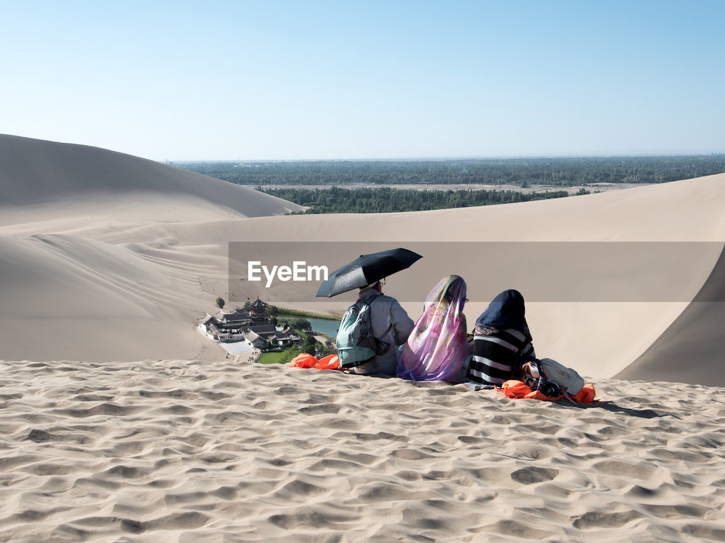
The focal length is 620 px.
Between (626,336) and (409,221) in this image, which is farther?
(409,221)

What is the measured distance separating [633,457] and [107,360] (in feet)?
38.7

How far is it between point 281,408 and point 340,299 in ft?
65.0

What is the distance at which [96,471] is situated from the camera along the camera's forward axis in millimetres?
3094

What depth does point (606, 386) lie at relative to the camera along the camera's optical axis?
6653 millimetres

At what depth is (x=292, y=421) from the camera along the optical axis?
423 centimetres

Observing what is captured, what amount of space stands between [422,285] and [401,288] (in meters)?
0.82

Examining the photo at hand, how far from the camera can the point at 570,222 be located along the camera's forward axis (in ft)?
77.7

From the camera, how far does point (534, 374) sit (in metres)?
5.17

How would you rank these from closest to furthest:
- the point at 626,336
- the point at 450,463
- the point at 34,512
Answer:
the point at 34,512 < the point at 450,463 < the point at 626,336

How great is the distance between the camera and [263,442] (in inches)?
147

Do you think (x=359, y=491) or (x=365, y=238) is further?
(x=365, y=238)

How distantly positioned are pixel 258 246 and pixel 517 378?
1169 inches

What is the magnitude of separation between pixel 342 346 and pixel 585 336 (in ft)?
28.7

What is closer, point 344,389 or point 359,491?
point 359,491

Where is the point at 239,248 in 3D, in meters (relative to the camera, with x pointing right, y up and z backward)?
(-6.89, 1.26, -34.31)

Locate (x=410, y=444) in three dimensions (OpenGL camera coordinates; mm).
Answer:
(298, -1083, -3877)

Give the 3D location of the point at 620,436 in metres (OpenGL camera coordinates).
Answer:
(1.82, -1.16, -4.38)

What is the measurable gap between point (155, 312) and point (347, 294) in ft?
27.0

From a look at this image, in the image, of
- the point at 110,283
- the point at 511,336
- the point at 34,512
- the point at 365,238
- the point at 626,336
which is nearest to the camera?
the point at 34,512

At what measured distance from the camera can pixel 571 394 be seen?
5195 millimetres

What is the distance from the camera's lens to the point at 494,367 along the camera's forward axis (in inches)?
209

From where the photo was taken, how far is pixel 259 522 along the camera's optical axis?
2.64 metres
